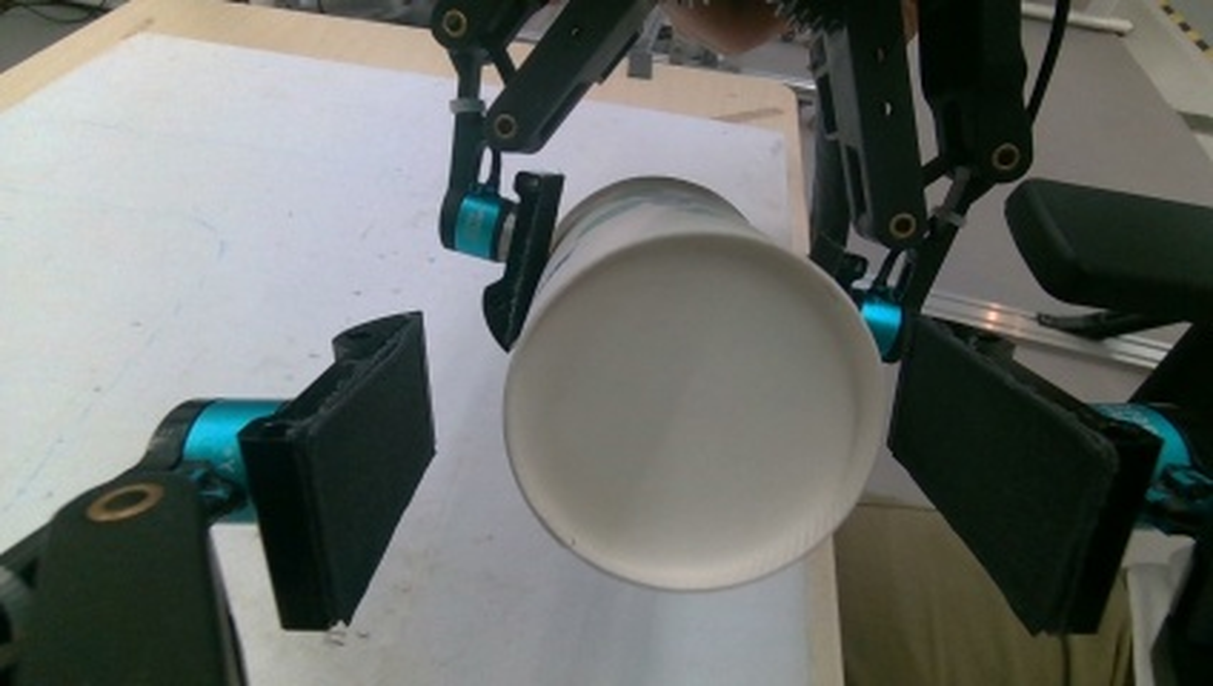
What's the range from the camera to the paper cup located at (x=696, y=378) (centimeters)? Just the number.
8.8
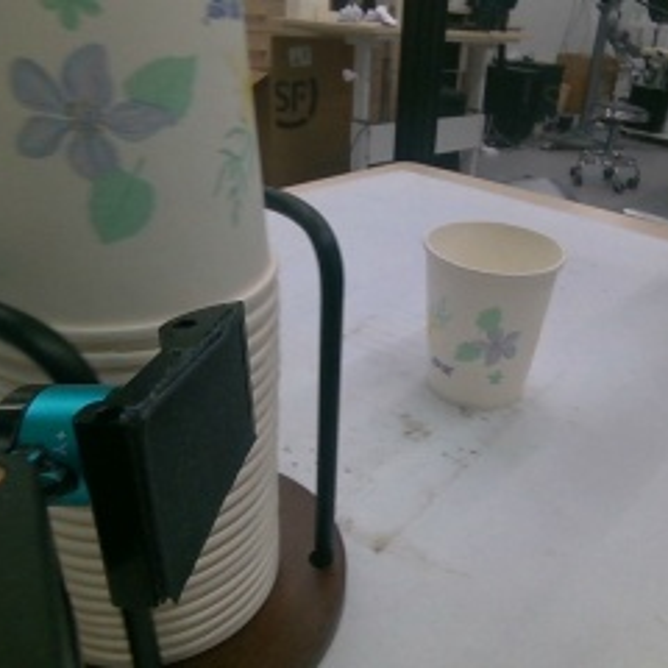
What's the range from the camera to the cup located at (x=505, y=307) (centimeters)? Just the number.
27.7
